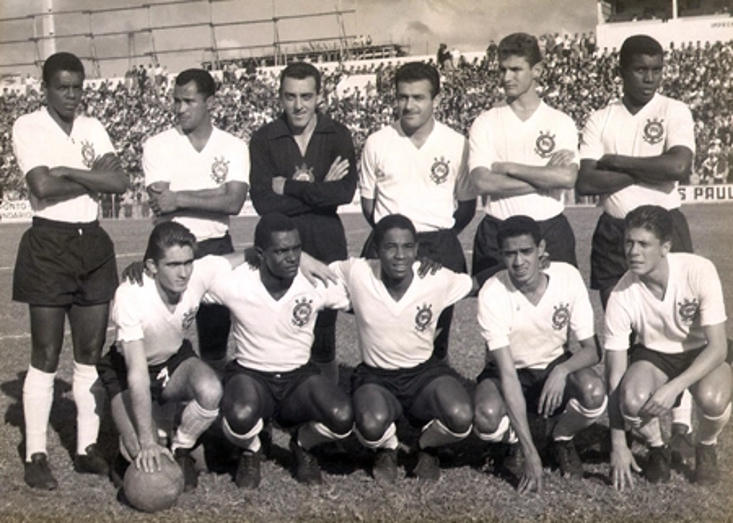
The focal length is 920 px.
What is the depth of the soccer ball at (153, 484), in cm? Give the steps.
Endpoints: (122, 484), (184, 484)
True span ≈ 28.2 cm
Span in pixels = 184 − 122 = 62 px
Depth = focal length × true span / span in pixels = 920 × 28.2 / 62 = 418.5 cm
